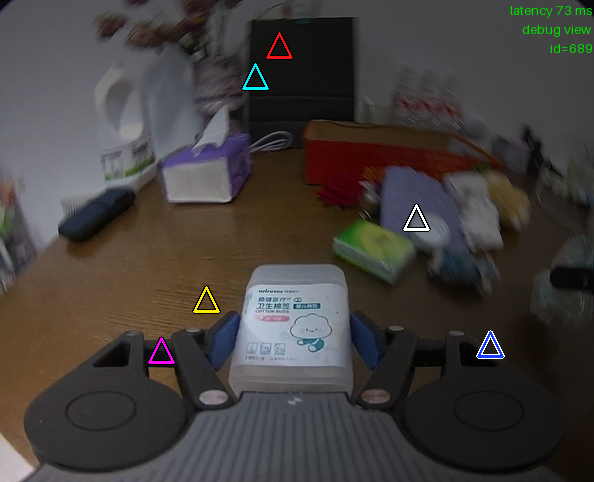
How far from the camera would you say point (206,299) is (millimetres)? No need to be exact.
219 mm

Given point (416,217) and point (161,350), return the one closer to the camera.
point (161,350)

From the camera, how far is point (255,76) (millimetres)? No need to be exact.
535 mm

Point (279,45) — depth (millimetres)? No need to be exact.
495 mm

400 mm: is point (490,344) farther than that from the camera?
nope

